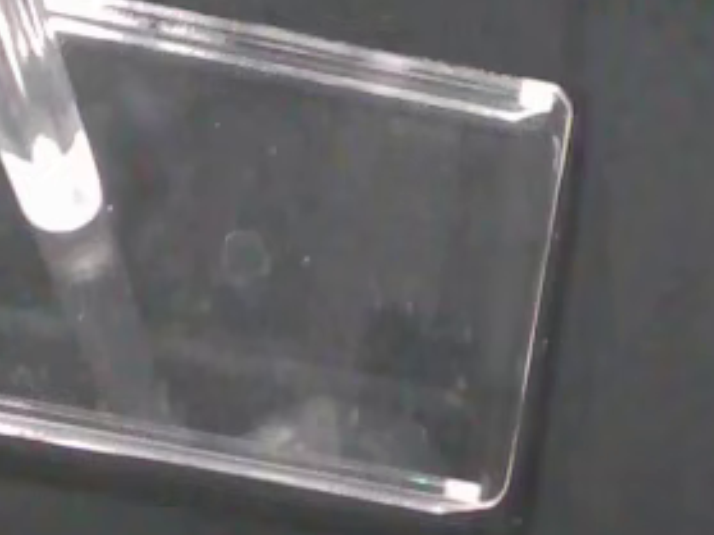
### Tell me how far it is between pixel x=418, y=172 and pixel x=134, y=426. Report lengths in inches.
About 3.2 inches, straight-line.

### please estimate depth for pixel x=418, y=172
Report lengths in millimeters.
The depth is 336 millimeters.

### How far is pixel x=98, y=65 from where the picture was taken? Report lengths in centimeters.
Its depth is about 34.3 centimeters.

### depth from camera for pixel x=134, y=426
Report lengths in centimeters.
The depth is 31.1 centimeters.

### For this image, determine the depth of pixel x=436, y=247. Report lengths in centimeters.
Approximately 32.9 centimeters.

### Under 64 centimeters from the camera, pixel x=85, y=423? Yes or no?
yes

